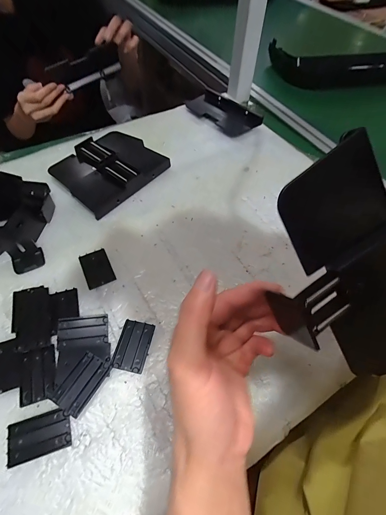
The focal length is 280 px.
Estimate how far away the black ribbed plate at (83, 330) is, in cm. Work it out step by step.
Edges: (57, 335), (108, 330)
Physical size ~ 5.9 cm
Size in pixels = sqrt((108 - 57)**2 + (335 - 330)**2) = 51 px
Distance = focal length * physical size / size in pixels = 280 * 5.9 / 51 = 32.4 cm
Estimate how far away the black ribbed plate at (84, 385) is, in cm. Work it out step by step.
Edges: (98, 357), (61, 409)
Physical size ~ 6.6 cm
Size in pixels = sqrt((98 - 61)**2 + (409 - 357)**2) = 64 px
Distance = focal length * physical size / size in pixels = 280 * 6.6 / 64 = 28.9 cm
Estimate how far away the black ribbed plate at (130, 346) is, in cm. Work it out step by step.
Edges: (140, 322), (125, 371)
Physical size ~ 5.8 cm
Size in pixels = sqrt((140 - 125)**2 + (371 - 322)**2) = 51 px
Distance = focal length * physical size / size in pixels = 280 * 5.8 / 51 = 31.8 cm
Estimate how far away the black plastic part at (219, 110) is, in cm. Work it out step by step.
Edges: (186, 102), (263, 120)
Physical size ~ 16.7 cm
Size in pixels = sqrt((263 - 186)**2 + (120 - 102)**2) = 79 px
Distance = focal length * physical size / size in pixels = 280 * 16.7 / 79 = 59.2 cm
